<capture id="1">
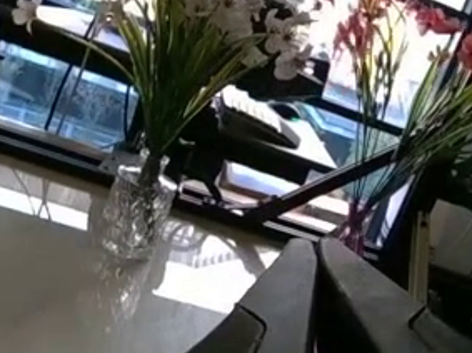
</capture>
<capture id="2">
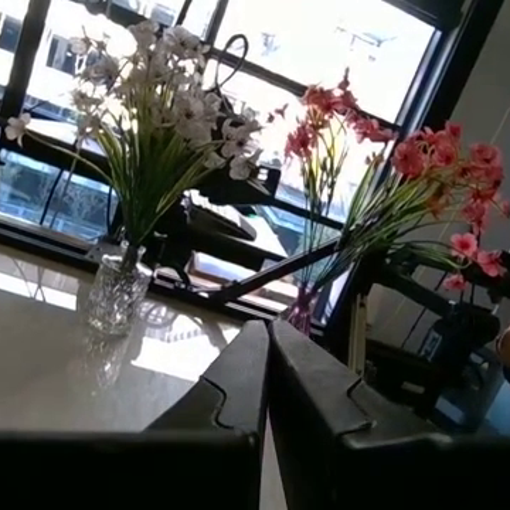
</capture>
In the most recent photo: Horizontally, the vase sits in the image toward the left.
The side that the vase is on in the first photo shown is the left.
